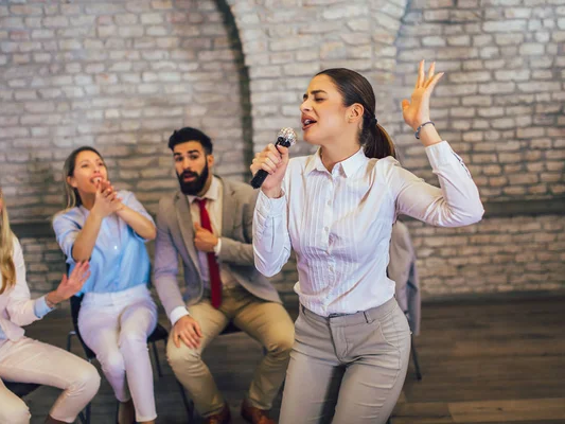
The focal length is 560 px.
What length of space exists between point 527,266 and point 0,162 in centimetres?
428

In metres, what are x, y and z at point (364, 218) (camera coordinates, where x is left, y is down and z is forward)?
(-0.27, 0.02, 1.86)

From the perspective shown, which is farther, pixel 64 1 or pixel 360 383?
pixel 64 1

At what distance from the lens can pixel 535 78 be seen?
4.25 m

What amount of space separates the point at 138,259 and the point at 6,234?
0.68 m

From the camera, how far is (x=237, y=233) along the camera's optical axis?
3113mm

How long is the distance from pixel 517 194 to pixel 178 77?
110 inches

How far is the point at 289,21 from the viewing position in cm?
399

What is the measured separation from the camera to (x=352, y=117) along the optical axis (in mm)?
1932

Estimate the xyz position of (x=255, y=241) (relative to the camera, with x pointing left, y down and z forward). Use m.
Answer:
(0.09, 0.10, 1.90)

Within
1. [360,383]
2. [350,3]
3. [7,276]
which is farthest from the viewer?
[350,3]

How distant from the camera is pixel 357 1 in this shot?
12.9ft

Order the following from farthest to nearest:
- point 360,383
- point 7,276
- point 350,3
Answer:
point 350,3
point 7,276
point 360,383

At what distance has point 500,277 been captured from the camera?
4.54m

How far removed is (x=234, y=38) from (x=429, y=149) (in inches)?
116

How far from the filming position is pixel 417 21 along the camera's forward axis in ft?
13.8

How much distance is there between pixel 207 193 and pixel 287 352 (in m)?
0.98

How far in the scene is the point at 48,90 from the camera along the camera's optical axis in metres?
4.33

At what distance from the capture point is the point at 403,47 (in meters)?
4.26

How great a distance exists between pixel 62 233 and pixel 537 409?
2.68 meters

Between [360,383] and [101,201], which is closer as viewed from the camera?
[360,383]

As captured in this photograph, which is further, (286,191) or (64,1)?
(64,1)

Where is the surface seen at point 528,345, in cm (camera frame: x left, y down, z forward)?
(-162, 88, 368)
